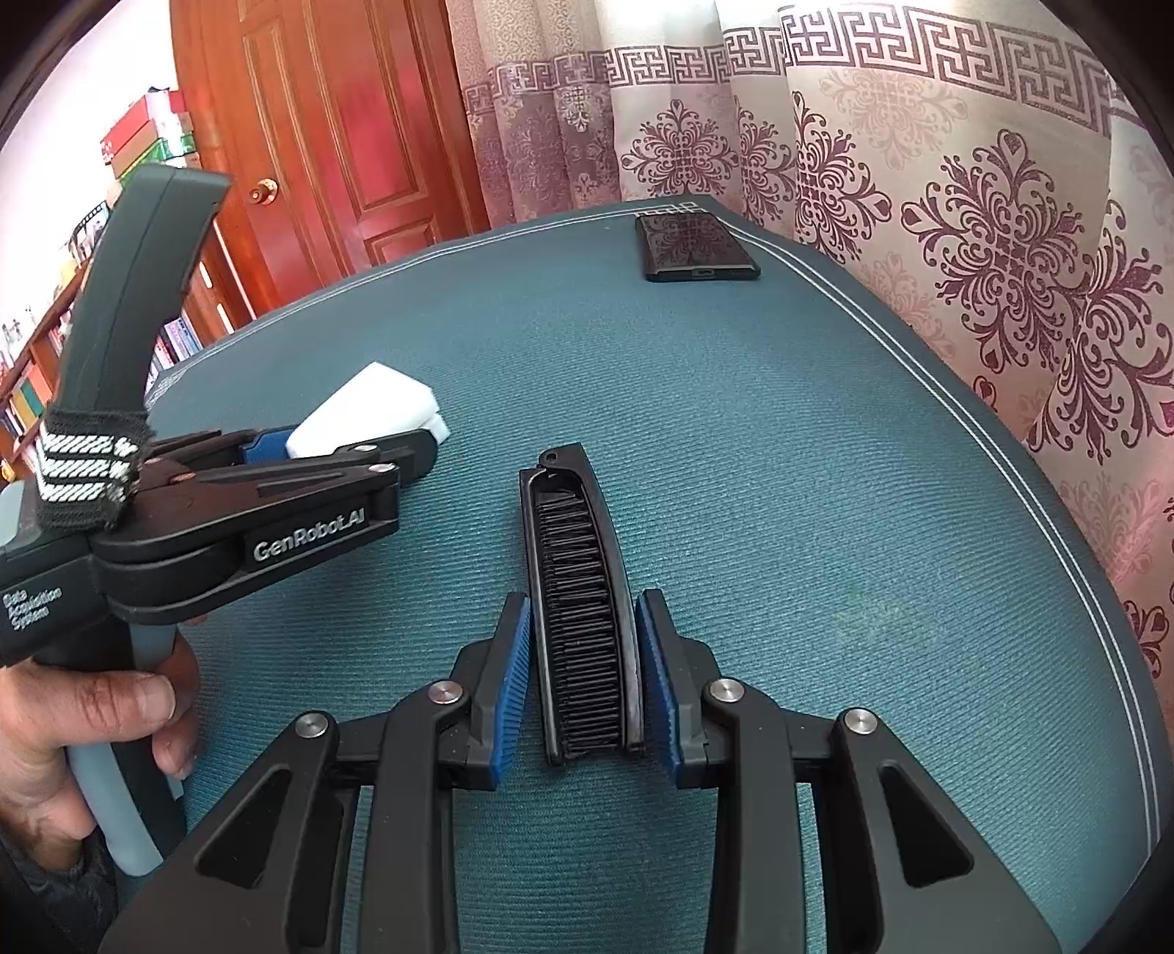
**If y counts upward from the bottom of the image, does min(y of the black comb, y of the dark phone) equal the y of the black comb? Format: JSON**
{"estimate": "yes"}

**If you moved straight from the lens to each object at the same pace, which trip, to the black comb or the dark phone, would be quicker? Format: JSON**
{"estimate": "the black comb"}

